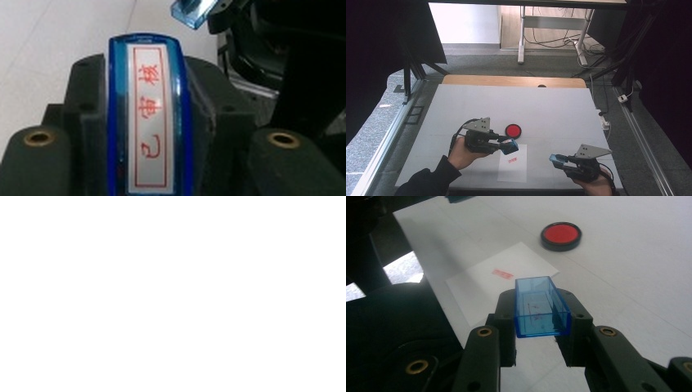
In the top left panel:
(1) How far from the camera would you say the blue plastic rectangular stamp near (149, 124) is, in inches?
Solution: 3.7in
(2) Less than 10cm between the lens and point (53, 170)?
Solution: Yes
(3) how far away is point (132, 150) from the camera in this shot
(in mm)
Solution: 92mm
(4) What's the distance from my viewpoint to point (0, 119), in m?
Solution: 0.267m
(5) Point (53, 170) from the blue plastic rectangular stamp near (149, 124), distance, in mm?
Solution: 34mm
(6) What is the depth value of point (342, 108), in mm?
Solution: 448mm
